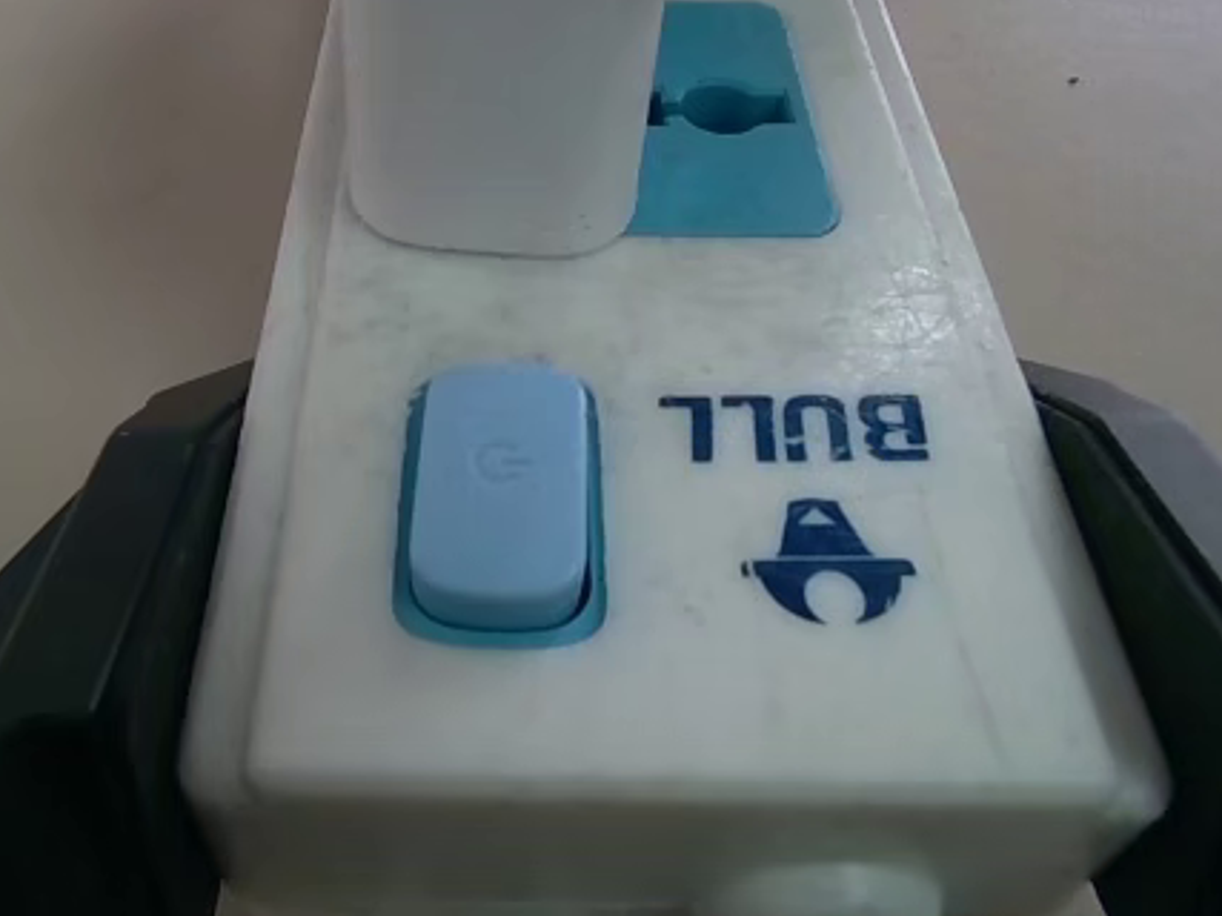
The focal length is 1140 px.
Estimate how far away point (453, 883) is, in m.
0.073
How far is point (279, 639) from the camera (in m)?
0.070
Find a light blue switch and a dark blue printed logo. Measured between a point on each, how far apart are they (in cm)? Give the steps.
Light blue switch: pixel (496, 542), depth ≈ 7.1 cm
Dark blue printed logo: pixel (822, 542), depth ≈ 7.5 cm
Gap across the image ≈ 2.2 cm
Depth gap = 7.5 − 7.1 = 0.4 cm
Straight-line distance = √(gap across the image² + depth gap²) = √(2.2² + 0.4²) = 2.2 cm
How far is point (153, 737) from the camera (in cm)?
6.5
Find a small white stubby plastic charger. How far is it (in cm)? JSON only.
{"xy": [802, 777], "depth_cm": 6.5}
